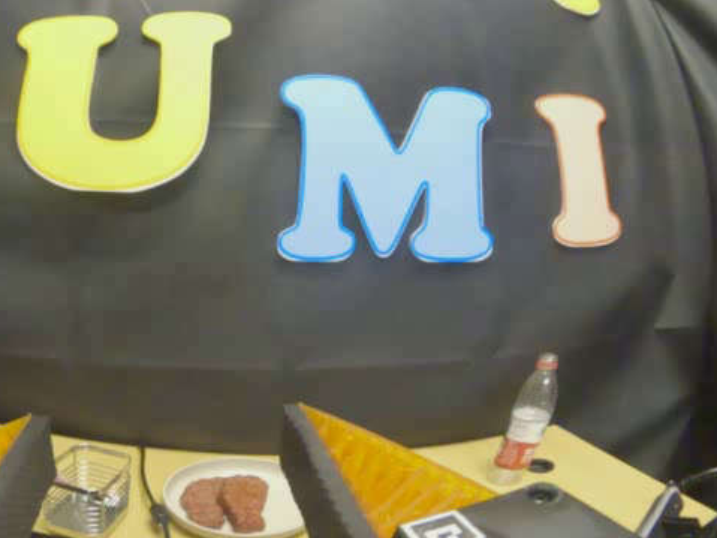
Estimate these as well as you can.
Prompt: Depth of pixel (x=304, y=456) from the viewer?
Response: about 131 millimetres

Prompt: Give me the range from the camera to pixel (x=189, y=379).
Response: about 672 millimetres

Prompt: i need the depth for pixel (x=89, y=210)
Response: about 602 millimetres

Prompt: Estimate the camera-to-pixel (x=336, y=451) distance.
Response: about 131 millimetres

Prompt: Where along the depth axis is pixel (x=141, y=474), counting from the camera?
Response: about 564 millimetres

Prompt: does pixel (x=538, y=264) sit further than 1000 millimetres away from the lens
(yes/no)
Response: no

